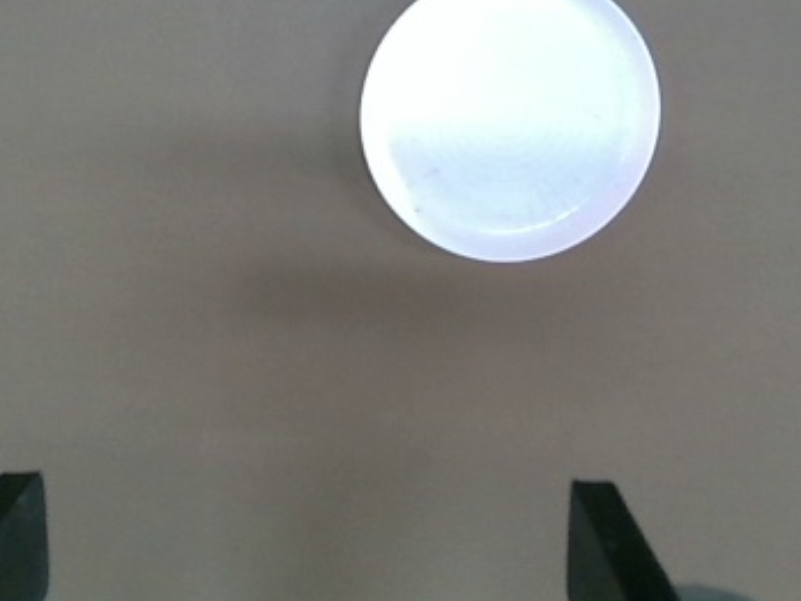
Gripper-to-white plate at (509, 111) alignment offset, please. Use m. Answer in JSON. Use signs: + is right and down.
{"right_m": 0.101, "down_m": -0.054}
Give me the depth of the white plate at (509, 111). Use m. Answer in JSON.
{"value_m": 0.565}
